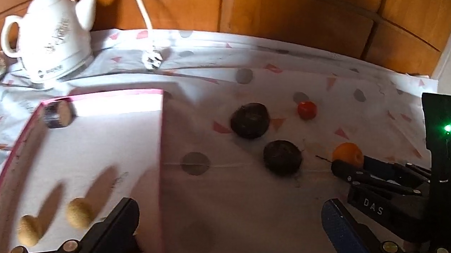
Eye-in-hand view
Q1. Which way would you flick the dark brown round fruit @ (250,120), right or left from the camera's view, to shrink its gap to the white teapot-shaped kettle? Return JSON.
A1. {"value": "left"}

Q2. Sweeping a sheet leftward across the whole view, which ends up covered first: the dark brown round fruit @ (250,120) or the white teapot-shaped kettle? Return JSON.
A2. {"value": "the dark brown round fruit"}

